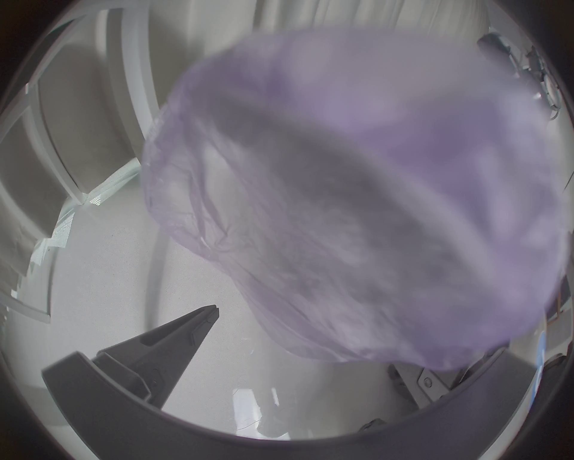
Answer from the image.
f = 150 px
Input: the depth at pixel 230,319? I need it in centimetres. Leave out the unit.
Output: 20.0
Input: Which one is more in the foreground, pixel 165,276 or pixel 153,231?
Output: pixel 165,276
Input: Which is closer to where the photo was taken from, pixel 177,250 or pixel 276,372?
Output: pixel 276,372
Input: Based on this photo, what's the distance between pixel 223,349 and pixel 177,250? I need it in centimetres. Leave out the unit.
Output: 17.4
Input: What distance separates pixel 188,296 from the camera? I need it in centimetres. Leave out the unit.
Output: 20.2
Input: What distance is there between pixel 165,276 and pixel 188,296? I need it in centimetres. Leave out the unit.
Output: 5.4
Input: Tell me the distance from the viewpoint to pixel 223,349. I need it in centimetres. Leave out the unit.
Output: 17.6
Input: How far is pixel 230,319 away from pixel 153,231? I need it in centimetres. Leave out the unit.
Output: 21.5
